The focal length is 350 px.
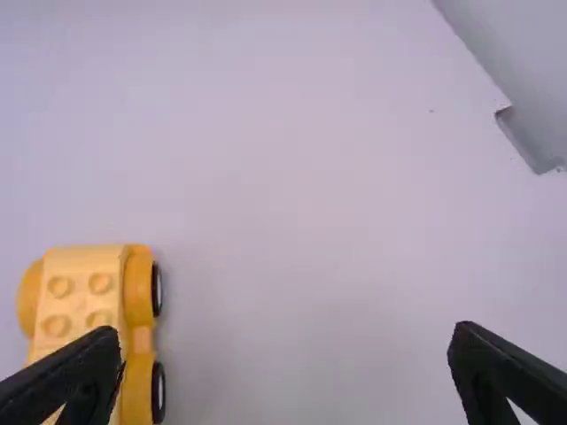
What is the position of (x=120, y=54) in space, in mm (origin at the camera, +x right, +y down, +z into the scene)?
(-117, -116, 245)

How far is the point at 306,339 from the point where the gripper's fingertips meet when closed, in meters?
0.108

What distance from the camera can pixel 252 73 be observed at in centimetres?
26.3

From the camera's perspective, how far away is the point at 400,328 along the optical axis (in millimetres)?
210

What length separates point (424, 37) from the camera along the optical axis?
1.056ft

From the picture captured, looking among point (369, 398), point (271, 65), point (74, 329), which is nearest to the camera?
point (74, 329)

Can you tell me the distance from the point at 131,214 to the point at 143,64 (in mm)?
116

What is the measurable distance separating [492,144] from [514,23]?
0.397ft

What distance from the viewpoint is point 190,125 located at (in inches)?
9.23

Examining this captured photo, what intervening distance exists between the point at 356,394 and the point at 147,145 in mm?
195

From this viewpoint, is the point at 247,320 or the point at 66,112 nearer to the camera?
the point at 247,320

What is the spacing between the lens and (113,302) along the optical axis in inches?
5.82

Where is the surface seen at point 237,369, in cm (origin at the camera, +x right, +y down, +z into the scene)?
(-2.5, 8.1, 18.4)

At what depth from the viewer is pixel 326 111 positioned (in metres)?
0.262

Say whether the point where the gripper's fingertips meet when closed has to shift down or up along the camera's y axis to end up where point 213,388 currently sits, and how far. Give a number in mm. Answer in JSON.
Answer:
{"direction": "down", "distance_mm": 54}

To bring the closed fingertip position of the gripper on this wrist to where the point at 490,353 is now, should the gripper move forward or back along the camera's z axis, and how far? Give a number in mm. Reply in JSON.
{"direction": "back", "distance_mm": 18}

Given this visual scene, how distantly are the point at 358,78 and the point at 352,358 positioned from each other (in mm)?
213

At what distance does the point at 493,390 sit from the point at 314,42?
0.282 m

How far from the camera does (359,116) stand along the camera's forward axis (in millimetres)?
267

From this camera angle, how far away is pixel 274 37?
0.281 metres

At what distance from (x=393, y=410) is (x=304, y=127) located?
7.42 inches

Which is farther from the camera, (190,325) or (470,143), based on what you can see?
(470,143)

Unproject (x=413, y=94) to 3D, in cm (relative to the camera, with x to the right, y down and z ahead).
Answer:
(10.8, -10.2, 28.9)

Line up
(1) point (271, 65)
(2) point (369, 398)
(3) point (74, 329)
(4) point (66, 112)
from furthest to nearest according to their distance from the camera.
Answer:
(1) point (271, 65) > (4) point (66, 112) > (2) point (369, 398) > (3) point (74, 329)

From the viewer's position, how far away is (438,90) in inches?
11.72

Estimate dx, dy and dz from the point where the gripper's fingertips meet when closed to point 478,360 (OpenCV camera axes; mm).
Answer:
(45, -1, -14)

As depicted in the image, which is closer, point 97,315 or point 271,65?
point 97,315
